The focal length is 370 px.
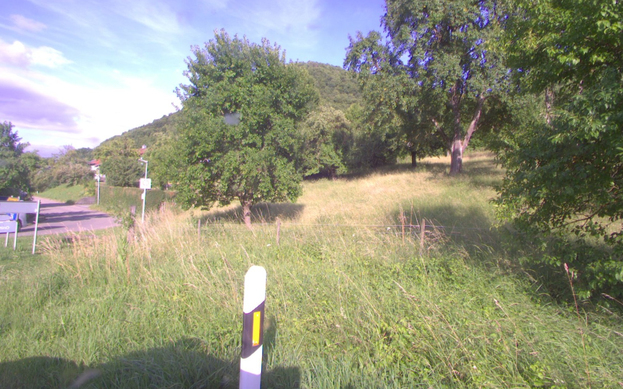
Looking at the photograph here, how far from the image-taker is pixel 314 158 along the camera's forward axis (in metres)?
36.9

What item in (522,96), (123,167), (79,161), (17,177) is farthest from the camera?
(79,161)

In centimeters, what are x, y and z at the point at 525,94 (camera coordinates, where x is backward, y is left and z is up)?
(-537, -319, 143)

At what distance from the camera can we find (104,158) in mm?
63656

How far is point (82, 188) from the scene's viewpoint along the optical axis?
57.8 m

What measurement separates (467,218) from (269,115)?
7.94m

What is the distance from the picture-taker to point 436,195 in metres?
18.1

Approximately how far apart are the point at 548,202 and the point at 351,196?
20.4 m

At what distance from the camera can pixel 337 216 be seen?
17.0 metres

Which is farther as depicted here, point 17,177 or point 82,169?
point 82,169

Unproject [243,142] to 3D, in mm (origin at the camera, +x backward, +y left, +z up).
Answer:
(-15579, 2865, 2118)

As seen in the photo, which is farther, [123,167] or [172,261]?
[123,167]

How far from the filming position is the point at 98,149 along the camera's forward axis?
63.5 m

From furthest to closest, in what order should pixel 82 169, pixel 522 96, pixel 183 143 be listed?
pixel 82 169
pixel 183 143
pixel 522 96

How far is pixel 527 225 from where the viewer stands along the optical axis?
5.13 meters

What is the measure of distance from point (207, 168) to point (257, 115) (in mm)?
2822

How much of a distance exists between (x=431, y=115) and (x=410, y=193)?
30.1ft

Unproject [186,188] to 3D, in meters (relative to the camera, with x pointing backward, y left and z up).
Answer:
(-13.31, 4.48, 0.20)

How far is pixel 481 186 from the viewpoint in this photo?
65.2 feet

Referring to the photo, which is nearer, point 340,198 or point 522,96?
point 522,96

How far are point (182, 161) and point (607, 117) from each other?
519 inches

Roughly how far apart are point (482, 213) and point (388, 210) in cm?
569

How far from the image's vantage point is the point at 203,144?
12517 mm
